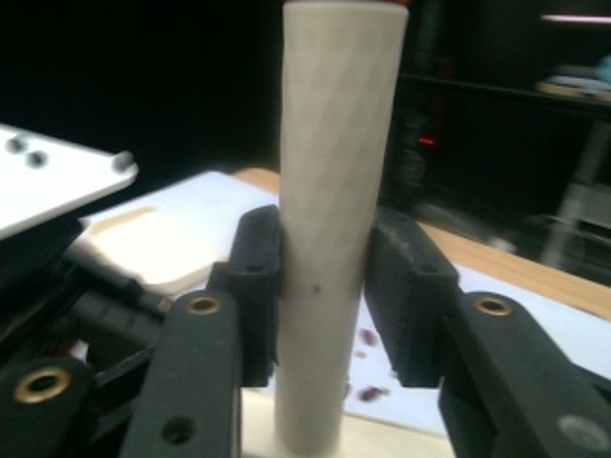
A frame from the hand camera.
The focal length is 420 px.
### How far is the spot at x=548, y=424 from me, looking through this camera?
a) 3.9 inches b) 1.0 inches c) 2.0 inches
c

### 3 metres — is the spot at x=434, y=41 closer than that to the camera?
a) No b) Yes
b

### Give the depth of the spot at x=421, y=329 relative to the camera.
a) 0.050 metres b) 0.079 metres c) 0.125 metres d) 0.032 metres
b

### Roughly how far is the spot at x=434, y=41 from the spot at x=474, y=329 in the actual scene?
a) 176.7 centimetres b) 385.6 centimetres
a

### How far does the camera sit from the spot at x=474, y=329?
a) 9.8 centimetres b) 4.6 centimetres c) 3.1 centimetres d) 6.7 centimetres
d

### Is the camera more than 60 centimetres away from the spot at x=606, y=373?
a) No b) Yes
a

